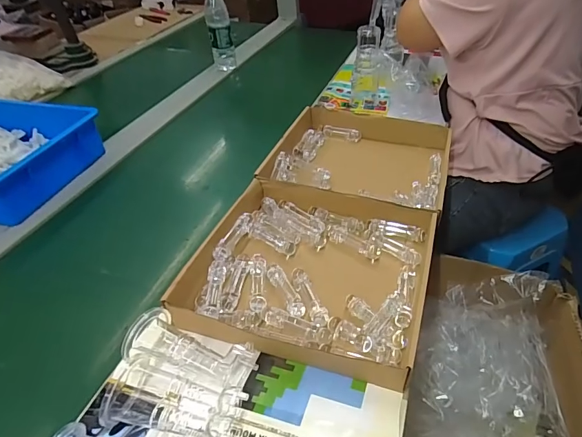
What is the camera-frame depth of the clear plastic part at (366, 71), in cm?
95.1
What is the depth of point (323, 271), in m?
0.524
